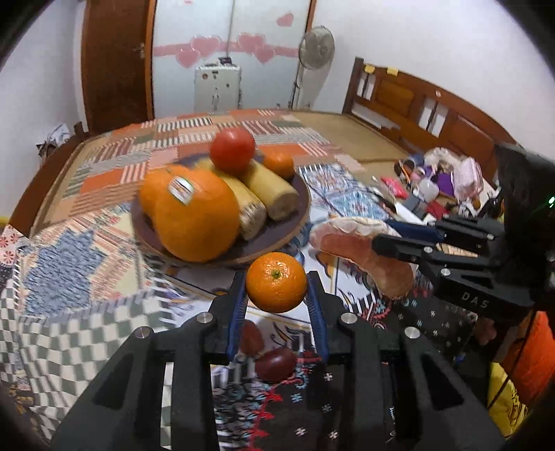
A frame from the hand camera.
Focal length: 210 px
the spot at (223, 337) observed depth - 7.2cm
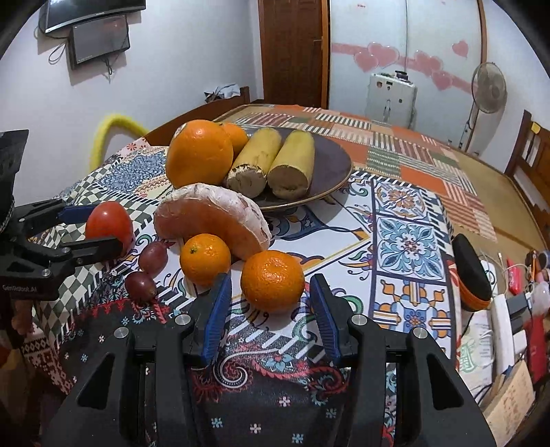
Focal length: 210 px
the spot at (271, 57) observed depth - 205.2cm
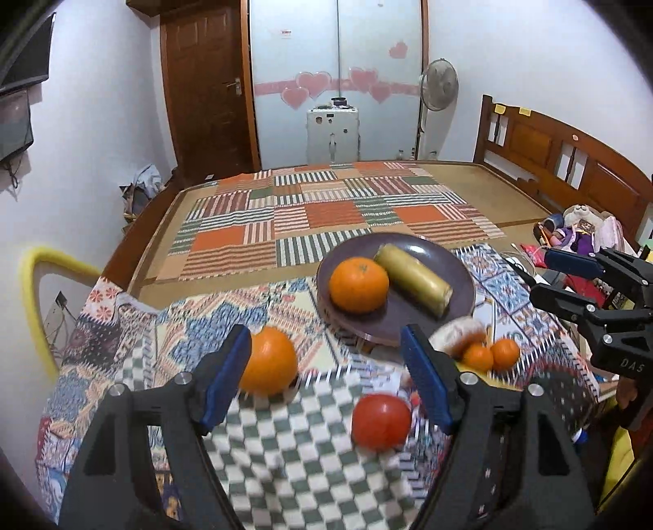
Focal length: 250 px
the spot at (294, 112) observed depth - 176.7cm
